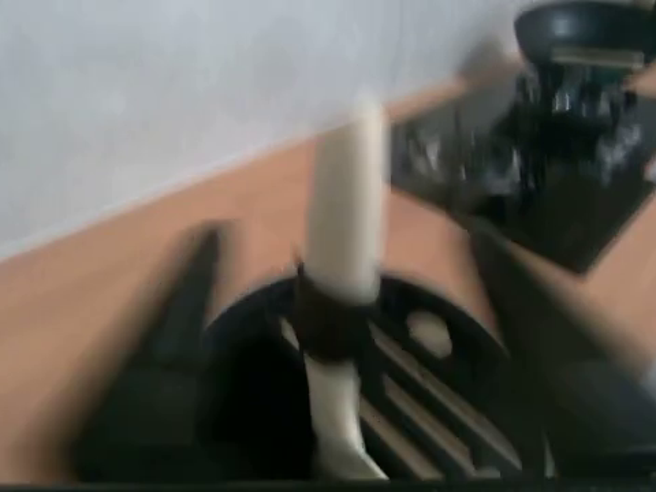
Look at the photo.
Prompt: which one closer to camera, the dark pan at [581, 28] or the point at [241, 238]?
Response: point at [241, 238]

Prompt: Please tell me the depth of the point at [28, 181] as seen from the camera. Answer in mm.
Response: 525

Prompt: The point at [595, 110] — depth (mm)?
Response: 810

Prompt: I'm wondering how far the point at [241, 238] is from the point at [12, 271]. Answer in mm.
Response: 271

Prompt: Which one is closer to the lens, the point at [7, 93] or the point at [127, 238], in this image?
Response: point at [7, 93]

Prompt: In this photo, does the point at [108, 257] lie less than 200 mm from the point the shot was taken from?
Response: No

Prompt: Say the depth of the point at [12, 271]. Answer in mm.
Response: 504

